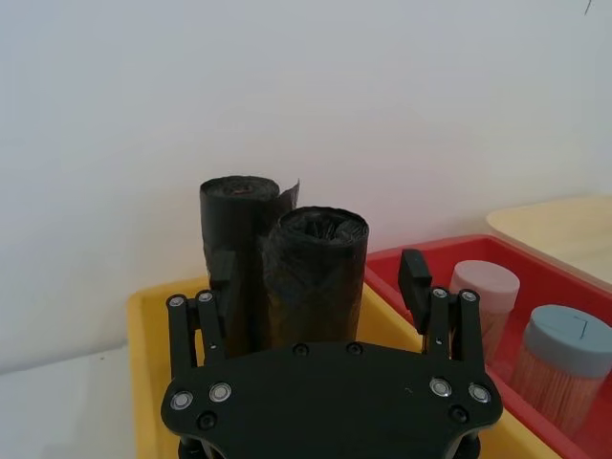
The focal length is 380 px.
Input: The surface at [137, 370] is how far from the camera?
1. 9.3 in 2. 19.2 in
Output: 1.
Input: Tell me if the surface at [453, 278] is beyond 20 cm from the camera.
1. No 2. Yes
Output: 2.
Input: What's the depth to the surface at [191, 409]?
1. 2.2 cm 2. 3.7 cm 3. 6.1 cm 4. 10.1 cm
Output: 4.
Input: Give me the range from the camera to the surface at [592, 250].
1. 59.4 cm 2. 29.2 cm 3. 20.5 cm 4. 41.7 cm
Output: 1.
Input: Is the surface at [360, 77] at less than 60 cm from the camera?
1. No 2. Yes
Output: 2.
